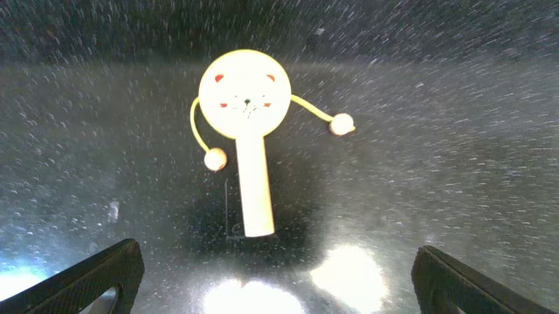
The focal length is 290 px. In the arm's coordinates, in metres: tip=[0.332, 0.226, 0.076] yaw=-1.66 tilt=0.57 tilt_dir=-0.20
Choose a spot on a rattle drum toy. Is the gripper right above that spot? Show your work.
Rattle drum toy: pixel (251, 148)
Where the gripper would land: (273, 227)
Error right in the image ≈ -0.012 m
Error up in the image ≈ 0.039 m
Image right, in the arm's axes = (cos(yaw), sin(yaw)) = (cos(-1.66), sin(-1.66)) = (-0.089, -0.996)
Image up, in the arm's axes = (-sin(yaw), cos(yaw)) = (0.996, -0.089)
Move = error right × image right + error up × image up = -0.012 × (-0.089, -0.996) + 0.039 × (0.996, -0.089) = (0.040, 0.008) m
Goal = tip + move = (0.332, 0.226) + (0.040, 0.008) = (0.372, 0.234) m
Length of the move = √(0.040² + 0.008²) = 0.041 m
Lined up (within 0.02 m)? 0.041 ≥ 0.02, so no
